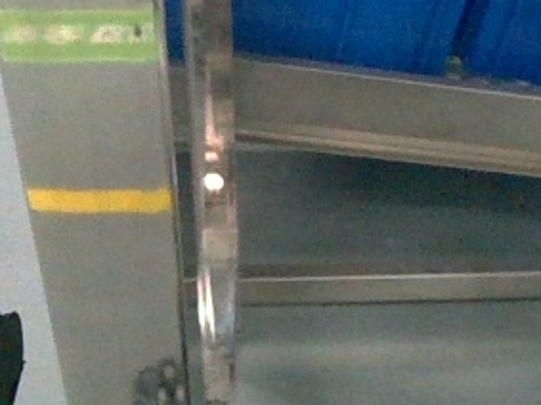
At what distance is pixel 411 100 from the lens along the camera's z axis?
0.866 metres

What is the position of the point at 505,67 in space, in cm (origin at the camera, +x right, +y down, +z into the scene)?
(28.0, -16.2, 90.7)

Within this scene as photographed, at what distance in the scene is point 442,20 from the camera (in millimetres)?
862

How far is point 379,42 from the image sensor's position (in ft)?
2.870

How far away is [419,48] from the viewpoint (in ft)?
2.895

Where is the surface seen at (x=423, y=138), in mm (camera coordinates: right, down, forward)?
(179, -76, 898)

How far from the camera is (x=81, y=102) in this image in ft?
0.572

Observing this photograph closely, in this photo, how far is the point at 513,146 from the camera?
2.989 feet

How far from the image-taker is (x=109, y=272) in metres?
0.203

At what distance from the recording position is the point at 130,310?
8.31 inches

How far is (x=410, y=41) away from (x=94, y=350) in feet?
2.388

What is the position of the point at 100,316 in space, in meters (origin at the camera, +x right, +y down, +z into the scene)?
(-0.046, 0.031, 0.212)

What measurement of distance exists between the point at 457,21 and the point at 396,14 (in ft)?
0.232

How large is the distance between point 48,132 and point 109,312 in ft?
0.188

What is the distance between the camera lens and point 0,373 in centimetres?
9.8
